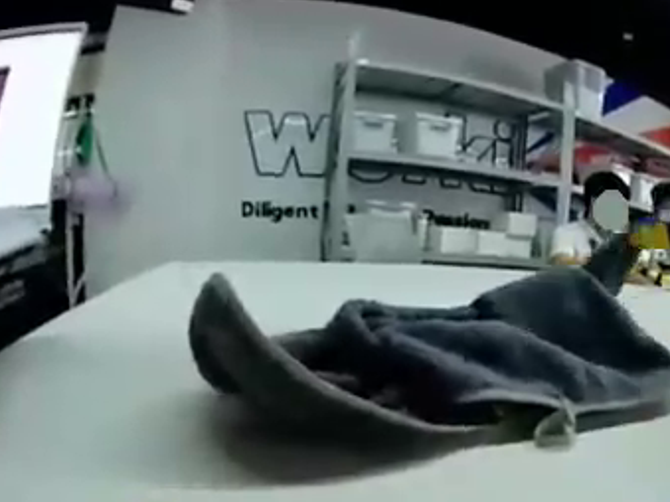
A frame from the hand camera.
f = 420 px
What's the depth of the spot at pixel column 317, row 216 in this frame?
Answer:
2.881 m from the camera.
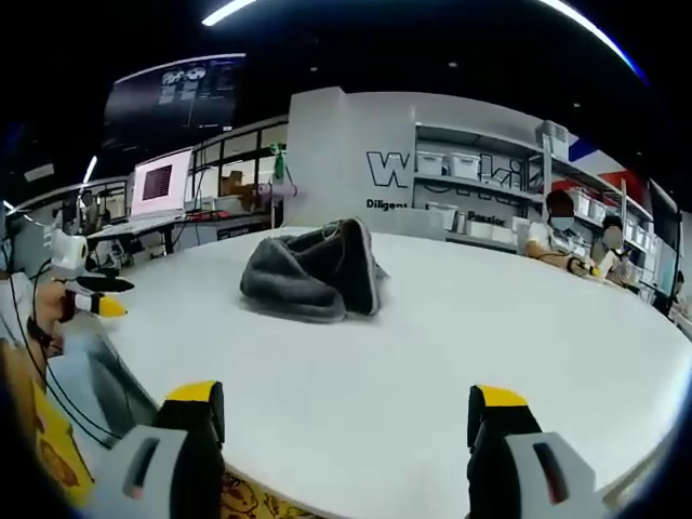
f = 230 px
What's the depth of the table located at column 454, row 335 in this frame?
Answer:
0.273 m from the camera.
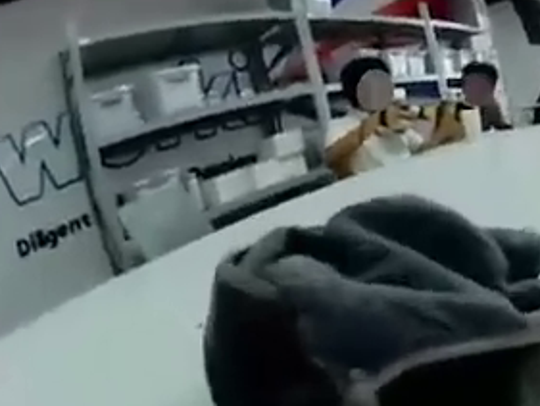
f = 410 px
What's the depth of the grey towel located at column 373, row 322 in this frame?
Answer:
0.171 m from the camera.
